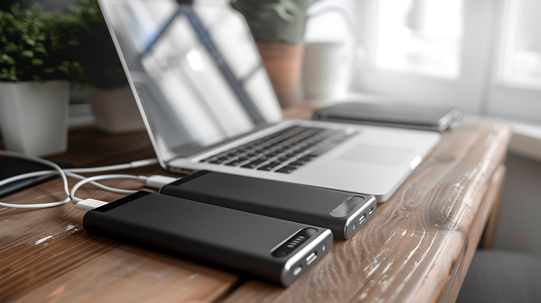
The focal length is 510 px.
Please identify which of the black power bank seen at (x=212, y=234) and the terracotta plant pot seen at (x=283, y=68) is nearest the camera.
black power bank
i need the depth for the white ceramic pot seen at (x=327, y=70)
I need it in inches. Roughly is fine.
35
What depth would a depth sensor at the camera report for the laptop keyboard seen at (x=282, y=150) in inches? Roughly is fine.
20
i need the depth for point (x=531, y=200)
I need it in inches. Roughly is fine.
31
How far is the white ceramic pot seen at (x=327, y=70) away from the laptop keyboard seen at (x=282, y=150) in inches? Roughly is fine.
16
For this image, determine the depth of point (x=381, y=54). I need it in inches. Roughly is fine.
42
How far from the camera would you say point (x=206, y=112) is in inches? Roughly is fine.
22
